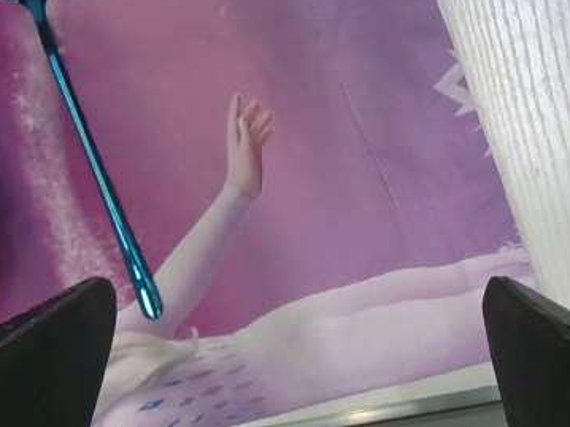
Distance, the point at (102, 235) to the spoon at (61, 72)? ~7.8 cm
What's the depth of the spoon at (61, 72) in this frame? 26.6 cm.
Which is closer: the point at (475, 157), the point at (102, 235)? It looks like the point at (475, 157) is nearer.
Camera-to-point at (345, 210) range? About 27.6 cm.
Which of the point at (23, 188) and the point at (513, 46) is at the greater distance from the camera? The point at (23, 188), I'd say.
